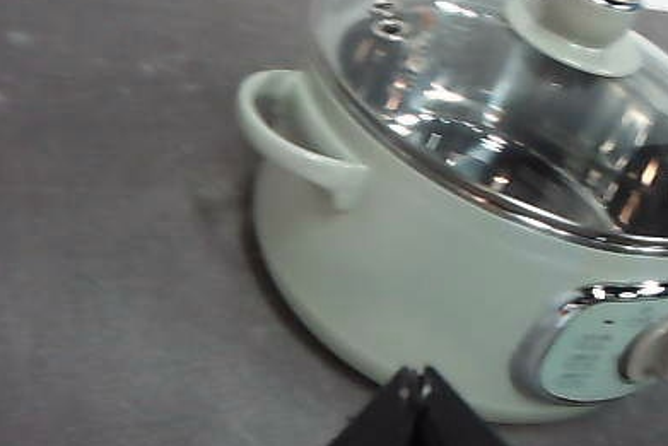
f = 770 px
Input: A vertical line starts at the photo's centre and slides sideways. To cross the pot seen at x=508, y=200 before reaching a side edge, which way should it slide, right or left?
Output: right
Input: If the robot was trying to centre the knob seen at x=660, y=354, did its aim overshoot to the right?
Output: no
